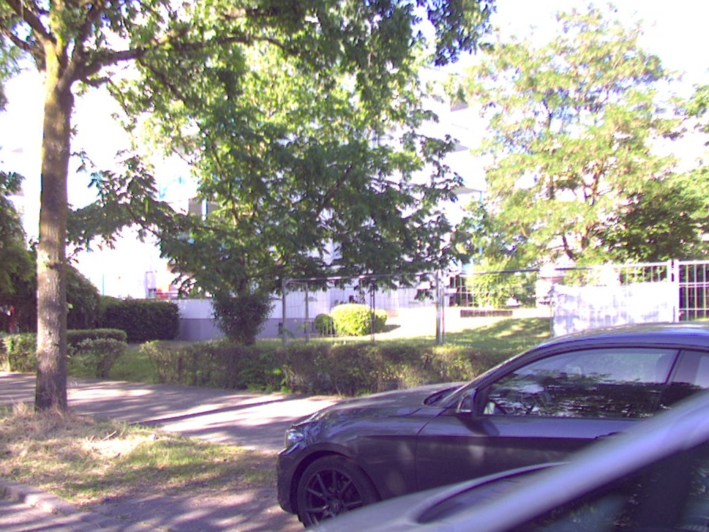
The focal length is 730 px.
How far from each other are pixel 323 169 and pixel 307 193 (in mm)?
2365

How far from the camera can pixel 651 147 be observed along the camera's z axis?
970 inches

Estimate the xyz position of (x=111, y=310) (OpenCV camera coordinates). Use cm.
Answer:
(-969, 173, 2825)

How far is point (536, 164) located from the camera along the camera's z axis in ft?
87.0

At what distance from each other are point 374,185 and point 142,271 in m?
21.0

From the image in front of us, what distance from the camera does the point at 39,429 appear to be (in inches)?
321

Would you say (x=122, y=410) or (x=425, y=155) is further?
(x=425, y=155)

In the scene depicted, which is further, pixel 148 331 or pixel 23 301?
pixel 148 331

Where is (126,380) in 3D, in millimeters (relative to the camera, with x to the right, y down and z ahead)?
(-5208, 2534, 16160)

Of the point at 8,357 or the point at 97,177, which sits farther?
the point at 8,357

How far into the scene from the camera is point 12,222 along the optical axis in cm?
2449

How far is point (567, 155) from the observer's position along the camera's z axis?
26.8 m

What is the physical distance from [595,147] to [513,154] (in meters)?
4.80

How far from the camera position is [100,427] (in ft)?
28.1

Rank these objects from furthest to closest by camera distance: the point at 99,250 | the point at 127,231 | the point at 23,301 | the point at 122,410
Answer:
1. the point at 23,301
2. the point at 99,250
3. the point at 127,231
4. the point at 122,410

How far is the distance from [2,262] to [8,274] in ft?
2.83

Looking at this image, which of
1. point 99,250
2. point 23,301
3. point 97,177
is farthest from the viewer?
point 23,301

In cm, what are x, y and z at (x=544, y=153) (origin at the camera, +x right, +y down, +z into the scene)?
(765, -441, 3087)

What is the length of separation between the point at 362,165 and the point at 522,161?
11.9 m

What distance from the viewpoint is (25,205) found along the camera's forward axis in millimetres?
44801

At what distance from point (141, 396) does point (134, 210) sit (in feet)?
16.7

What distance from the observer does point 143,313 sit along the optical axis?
2907 cm

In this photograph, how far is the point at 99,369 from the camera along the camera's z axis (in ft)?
53.6
